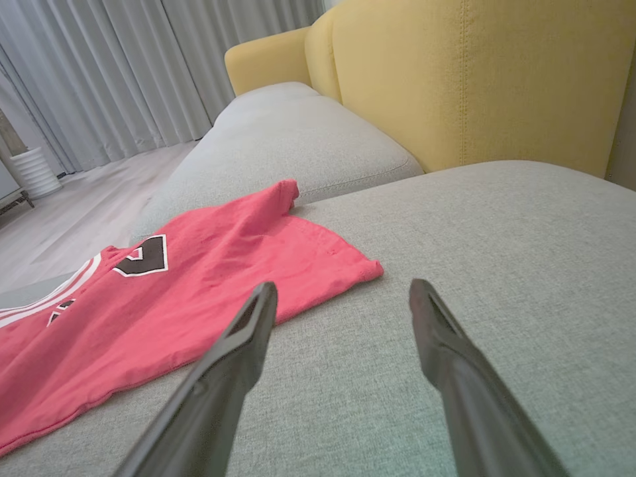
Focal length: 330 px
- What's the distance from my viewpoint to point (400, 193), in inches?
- ~14.6 inches.
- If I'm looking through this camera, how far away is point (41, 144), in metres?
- ~3.273 metres.
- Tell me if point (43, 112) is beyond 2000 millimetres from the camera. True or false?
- True.
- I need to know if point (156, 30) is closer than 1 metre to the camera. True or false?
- False.
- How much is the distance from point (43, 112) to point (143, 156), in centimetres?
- ~97.9 centimetres.
